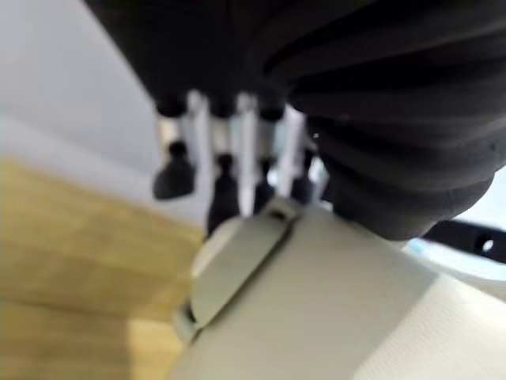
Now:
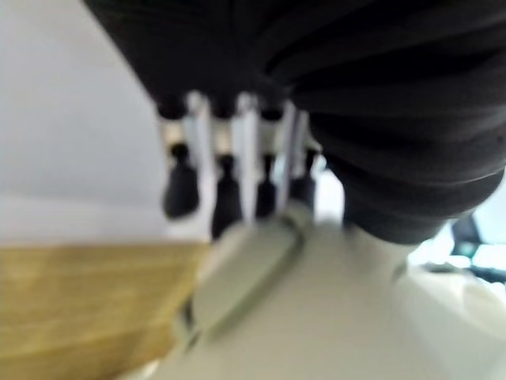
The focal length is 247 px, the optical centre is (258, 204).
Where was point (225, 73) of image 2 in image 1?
on the gripper
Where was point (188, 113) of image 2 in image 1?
on the gripper
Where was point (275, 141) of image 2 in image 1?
moved
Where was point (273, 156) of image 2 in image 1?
moved
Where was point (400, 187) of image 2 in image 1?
on the gripper
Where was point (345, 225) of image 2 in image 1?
on the gripper
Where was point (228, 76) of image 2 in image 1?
on the gripper
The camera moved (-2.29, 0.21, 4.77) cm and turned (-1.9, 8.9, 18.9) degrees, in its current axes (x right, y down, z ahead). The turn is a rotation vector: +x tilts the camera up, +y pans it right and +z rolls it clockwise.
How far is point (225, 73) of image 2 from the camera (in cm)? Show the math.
In image 1: it moves with the camera, so can't triangulate
Estimated depth ~ 8.6 cm
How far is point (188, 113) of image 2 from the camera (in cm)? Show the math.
In image 1: it moves with the camera, so can't triangulate
Estimated depth ~ 10.3 cm
